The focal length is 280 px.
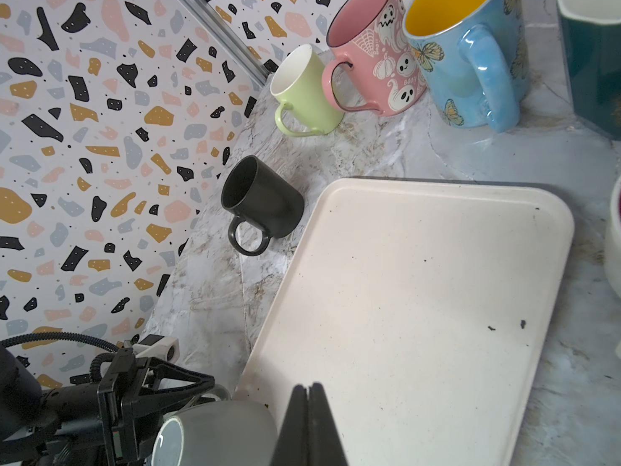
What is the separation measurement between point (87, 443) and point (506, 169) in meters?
0.471

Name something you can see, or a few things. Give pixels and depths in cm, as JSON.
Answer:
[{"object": "mug", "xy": [211, 442], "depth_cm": 25.7}]

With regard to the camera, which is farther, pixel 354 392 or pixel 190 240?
pixel 190 240

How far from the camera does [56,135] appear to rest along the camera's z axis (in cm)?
55.1

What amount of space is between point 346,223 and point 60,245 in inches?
23.70

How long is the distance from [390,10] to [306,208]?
9.56 inches

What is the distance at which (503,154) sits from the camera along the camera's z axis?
0.898 feet

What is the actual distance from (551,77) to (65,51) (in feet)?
2.538

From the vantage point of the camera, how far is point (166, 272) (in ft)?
2.345

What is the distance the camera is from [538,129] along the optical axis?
0.263 metres

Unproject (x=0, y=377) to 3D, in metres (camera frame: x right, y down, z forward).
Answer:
(-0.249, 0.109, 0.223)

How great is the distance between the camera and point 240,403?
1.038ft

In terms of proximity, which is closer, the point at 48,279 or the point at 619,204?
the point at 619,204

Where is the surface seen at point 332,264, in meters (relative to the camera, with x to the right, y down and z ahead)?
(0.027, 0.037, 0.350)

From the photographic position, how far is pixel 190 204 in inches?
28.76

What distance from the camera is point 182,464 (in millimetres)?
236

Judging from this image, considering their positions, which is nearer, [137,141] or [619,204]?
[619,204]

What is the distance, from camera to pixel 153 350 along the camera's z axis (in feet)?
1.185
